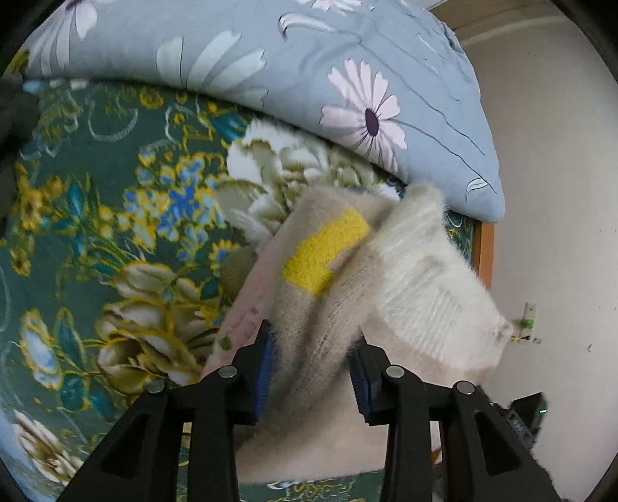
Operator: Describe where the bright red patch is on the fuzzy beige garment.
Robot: The patch on the fuzzy beige garment is yellow, not red, and it is near the garment's upper left side.
Operator: Which is nearer to us in this shot, the spot at (125,328) or the spot at (435,173)?
Robot: The spot at (125,328)
Operator: What distance separates the green floral bedspread at (111,215) from the camera?
Robot: 17.1 cm
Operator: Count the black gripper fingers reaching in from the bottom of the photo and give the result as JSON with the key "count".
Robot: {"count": 2}
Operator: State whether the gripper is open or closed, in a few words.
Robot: Partly open
Operator: What's the length of the vector from the spot at (365,98) to the green floral bedspread at (111,215)?
Robot: 31.3 cm
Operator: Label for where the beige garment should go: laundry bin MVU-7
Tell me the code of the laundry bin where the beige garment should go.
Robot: The beige garment should go in laundry bin MVU-7.
